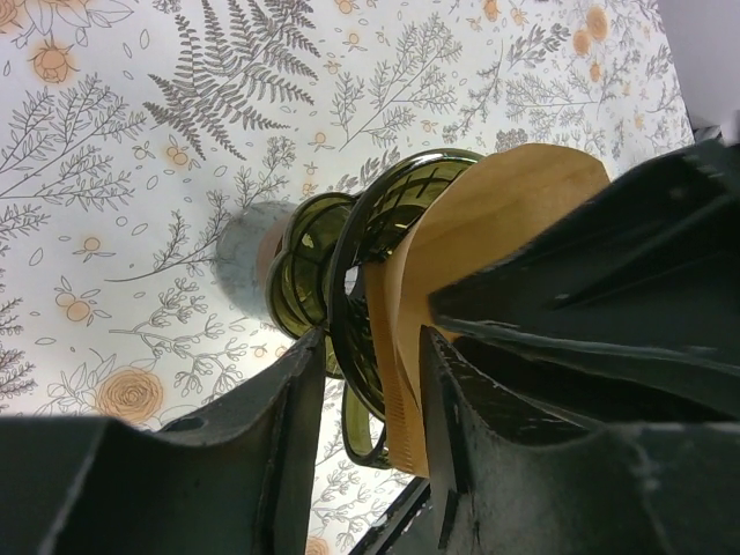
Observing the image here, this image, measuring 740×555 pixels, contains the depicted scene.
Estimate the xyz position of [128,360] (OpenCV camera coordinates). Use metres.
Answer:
(-0.163, 0.054, 0.296)

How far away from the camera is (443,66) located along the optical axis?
1.358 feet

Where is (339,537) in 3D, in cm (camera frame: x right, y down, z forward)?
(-3.3, 22.3, 38.9)

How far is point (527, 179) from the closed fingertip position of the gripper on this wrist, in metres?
0.07

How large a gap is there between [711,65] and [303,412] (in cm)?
82.1

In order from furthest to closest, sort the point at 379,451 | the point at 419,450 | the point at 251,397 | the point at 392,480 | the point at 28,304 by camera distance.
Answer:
1. the point at 392,480
2. the point at 28,304
3. the point at 379,451
4. the point at 419,450
5. the point at 251,397

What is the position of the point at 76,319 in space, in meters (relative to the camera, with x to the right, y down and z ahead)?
(-0.187, 0.025, 0.279)

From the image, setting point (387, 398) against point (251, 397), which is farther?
point (387, 398)

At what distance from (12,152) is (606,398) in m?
0.32

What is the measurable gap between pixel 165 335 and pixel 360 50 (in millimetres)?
268

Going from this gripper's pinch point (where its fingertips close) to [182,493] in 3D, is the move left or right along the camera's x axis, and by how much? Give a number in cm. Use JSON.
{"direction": "left", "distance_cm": 1.8}

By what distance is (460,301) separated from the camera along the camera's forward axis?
133 millimetres

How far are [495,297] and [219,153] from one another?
0.26m

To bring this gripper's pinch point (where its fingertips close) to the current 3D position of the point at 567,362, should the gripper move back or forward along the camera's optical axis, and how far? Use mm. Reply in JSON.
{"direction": "back", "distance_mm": 38}

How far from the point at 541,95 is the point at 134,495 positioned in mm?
534

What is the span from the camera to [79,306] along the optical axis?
27.9 cm

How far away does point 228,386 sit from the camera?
0.33 metres

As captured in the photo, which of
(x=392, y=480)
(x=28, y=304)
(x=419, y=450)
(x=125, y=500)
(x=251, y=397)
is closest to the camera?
(x=125, y=500)

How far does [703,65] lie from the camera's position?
657 millimetres

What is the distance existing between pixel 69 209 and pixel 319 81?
7.78 inches

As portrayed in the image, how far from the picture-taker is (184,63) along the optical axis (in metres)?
0.30

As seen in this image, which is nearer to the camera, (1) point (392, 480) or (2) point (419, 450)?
(2) point (419, 450)

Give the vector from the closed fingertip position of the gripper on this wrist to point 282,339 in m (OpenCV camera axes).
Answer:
(-0.071, 0.027, 0.201)

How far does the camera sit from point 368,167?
14.95 inches

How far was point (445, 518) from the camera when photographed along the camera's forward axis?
0.09 metres

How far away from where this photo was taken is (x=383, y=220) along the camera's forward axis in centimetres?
15.6

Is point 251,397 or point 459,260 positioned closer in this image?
point 251,397
